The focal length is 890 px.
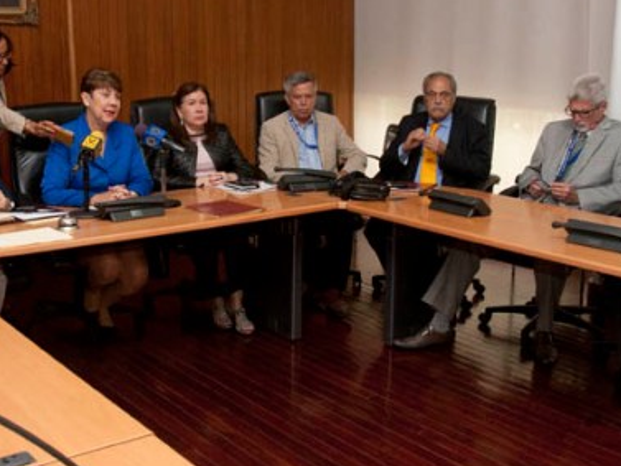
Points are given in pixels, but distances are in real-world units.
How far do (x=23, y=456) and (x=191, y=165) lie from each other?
2.91m

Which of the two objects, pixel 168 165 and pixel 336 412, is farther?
pixel 168 165

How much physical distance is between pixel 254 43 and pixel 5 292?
10.5ft

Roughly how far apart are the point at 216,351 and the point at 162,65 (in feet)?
7.84

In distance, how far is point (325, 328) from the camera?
4.38 metres

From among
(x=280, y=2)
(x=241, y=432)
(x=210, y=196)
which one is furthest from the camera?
(x=280, y=2)

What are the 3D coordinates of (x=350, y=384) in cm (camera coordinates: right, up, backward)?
(16, -62, -369)

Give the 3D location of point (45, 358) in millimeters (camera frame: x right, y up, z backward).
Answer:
(-613, -290, -2021)

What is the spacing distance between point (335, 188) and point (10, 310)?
1.72 m

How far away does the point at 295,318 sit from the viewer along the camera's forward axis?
4.17 metres

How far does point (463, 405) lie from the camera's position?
3.51 meters

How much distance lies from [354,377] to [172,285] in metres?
1.64

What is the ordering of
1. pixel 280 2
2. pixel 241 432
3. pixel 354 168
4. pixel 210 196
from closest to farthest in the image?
pixel 241 432, pixel 210 196, pixel 354 168, pixel 280 2

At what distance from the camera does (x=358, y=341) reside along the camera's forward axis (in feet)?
13.8

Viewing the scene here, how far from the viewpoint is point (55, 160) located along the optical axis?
3.83 m

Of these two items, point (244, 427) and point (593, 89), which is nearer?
point (244, 427)

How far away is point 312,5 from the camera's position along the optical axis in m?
6.43

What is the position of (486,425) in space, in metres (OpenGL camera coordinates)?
(0.64, -0.70, -3.34)

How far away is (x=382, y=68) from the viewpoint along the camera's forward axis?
6.56 metres

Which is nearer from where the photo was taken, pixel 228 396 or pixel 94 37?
pixel 228 396

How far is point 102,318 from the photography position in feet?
13.8

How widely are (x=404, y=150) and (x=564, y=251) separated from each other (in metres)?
1.46

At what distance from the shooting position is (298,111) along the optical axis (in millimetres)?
4535
